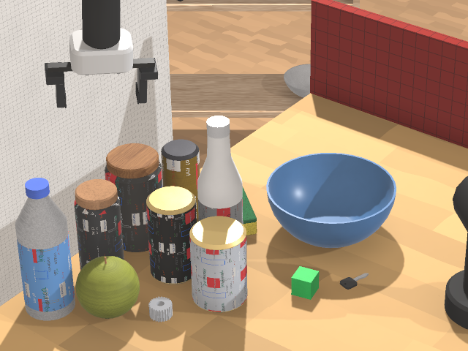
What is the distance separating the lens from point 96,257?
6.081 ft

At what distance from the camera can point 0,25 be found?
2145mm

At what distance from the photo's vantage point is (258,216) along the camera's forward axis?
6.629ft

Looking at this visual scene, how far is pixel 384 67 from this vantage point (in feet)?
7.290

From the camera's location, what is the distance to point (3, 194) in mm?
2278

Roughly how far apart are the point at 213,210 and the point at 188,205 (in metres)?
0.034

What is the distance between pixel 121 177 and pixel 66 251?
14.7 centimetres

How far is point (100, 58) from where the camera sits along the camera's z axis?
1481 millimetres

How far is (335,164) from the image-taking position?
2.025 metres

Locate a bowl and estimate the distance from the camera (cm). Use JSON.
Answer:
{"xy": [330, 198], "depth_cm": 202.8}

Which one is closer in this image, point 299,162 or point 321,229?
point 321,229

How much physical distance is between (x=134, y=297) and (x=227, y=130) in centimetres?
24.9

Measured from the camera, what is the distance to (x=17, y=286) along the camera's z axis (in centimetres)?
238.7

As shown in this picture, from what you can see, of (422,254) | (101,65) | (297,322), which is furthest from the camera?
(422,254)

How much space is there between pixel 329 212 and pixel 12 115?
56.2 centimetres

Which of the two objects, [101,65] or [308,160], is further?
[308,160]

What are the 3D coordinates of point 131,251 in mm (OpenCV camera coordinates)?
(-144, 106, 1942)

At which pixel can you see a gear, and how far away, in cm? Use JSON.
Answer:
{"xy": [160, 308], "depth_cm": 181.0}

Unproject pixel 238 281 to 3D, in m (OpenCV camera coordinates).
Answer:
(0.005, 0.139, 1.810)
